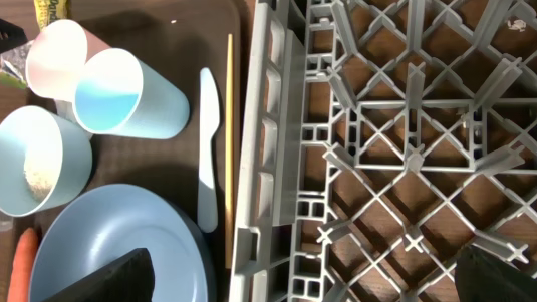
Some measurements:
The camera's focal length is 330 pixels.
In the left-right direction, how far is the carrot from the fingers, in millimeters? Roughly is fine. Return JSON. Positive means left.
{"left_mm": 320}
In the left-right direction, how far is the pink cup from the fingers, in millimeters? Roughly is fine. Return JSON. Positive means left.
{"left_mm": 234}
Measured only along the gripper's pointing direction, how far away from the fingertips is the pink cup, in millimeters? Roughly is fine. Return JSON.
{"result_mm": 263}
